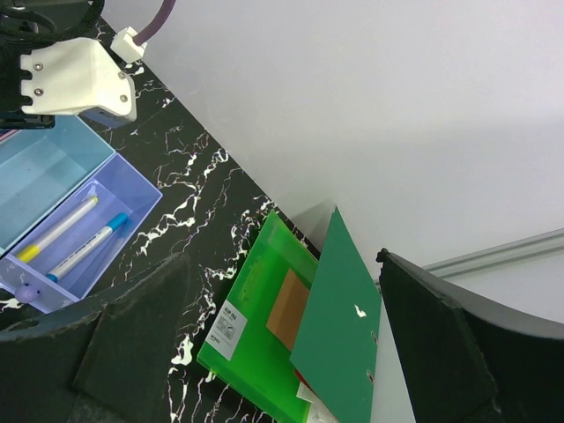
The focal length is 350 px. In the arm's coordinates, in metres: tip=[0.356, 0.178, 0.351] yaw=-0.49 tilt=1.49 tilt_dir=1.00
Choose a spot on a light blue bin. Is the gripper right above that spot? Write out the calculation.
Light blue bin: pixel (46, 163)
Spot straight below the gripper: (47, 362)
Error right in the image ≈ -0.075 m
Error up in the image ≈ 0.213 m
Image right, in the arm's axes = (cos(yaw), sin(yaw)) = (cos(-0.49), sin(-0.49)) = (0.882, -0.471)
Image up, in the arm's axes = (-sin(yaw), cos(yaw)) = (0.471, 0.882)
Move = error right × image right + error up × image up = -0.075 × (0.882, -0.471) + 0.213 × (0.471, 0.882) = (0.034, 0.223) m
Target = tip + move = (0.356, 0.178) + (0.034, 0.223) = (0.390, 0.401) m
Distance to move = √(0.034² + 0.223²) = 0.226 m
Lined up (within 0.02 m)? 0.226 ≥ 0.02, so no
